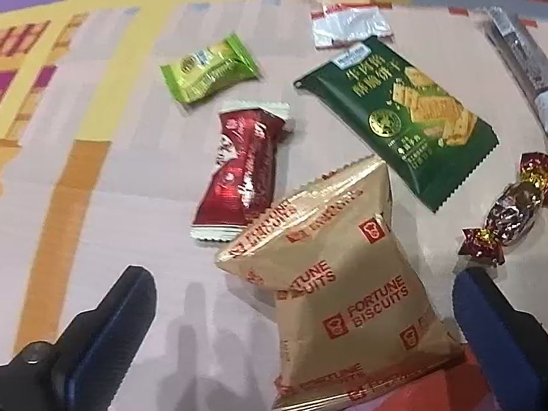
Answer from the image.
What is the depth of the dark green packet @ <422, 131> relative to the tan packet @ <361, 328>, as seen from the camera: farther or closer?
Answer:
farther
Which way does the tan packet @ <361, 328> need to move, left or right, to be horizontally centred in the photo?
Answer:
left
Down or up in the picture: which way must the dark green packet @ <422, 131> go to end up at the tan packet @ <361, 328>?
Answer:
down
